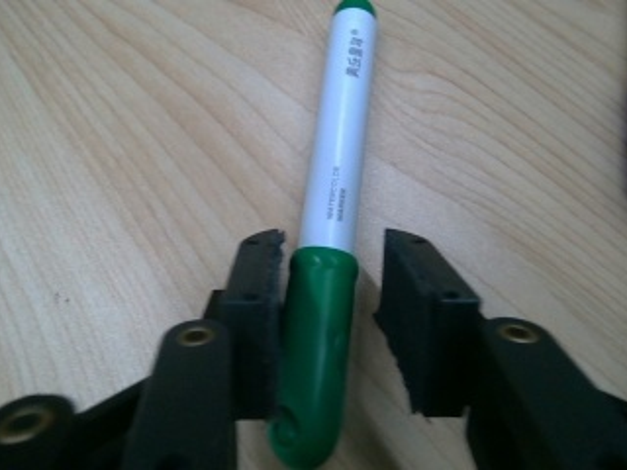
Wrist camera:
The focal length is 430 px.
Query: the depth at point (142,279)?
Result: 112 mm
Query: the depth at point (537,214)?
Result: 123 mm
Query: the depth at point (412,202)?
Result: 123 mm
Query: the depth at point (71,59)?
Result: 139 mm
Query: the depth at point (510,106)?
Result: 137 mm
